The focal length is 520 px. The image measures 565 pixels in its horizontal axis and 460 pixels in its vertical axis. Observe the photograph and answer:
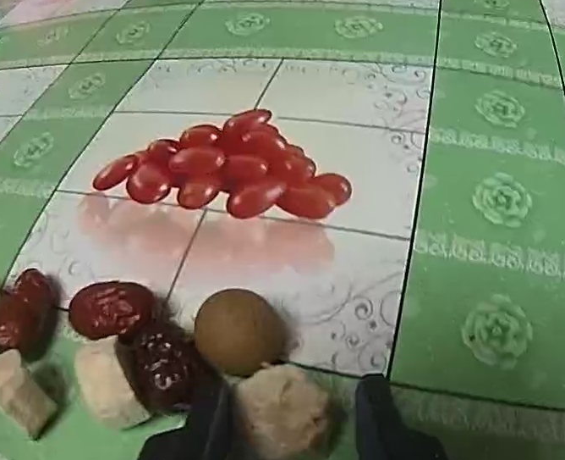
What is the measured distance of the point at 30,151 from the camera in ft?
0.70

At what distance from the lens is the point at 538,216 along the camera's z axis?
0.503 feet

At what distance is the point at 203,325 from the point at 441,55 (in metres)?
0.16

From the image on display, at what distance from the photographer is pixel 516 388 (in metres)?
0.12

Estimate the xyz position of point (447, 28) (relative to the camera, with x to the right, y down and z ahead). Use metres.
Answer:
(0.080, -0.099, 0.232)

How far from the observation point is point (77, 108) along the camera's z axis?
0.23m

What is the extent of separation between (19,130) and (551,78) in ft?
0.81

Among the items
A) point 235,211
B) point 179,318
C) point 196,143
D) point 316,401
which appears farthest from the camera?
point 196,143

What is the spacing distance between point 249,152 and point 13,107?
0.488 ft

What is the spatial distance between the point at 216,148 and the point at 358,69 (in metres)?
0.07

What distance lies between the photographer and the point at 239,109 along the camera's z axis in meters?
0.21

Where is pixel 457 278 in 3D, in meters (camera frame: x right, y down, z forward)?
(0.050, 0.013, 0.143)

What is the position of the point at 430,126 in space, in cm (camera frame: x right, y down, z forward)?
(5.4, -3.9, 18.6)

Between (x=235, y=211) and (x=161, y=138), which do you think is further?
(x=161, y=138)

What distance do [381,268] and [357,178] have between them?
1.47 inches

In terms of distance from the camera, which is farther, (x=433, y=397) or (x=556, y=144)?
(x=556, y=144)

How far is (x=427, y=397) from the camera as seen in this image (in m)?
0.12

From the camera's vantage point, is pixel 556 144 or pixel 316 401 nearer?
pixel 316 401

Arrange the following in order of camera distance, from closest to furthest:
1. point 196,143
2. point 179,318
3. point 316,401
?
point 316,401 < point 179,318 < point 196,143

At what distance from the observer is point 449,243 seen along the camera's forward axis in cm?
15.1

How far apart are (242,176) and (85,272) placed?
0.207 feet

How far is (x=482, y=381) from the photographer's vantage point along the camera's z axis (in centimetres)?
12.3

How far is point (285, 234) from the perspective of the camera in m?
0.16
